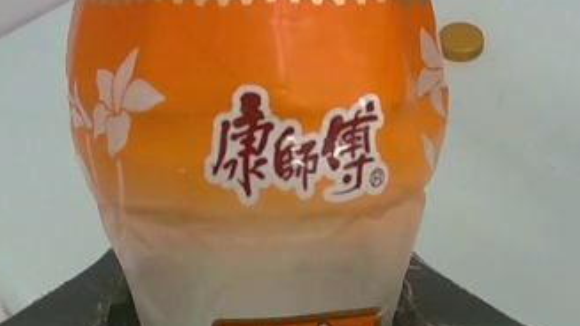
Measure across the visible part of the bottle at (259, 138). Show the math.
Physical span ≈ 5.1 cm
Edges: (73, 138), (442, 138)
Span in pixels = 442 - 73 = 369 px
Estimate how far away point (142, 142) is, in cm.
8.6
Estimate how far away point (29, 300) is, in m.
0.504
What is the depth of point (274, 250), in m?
0.086
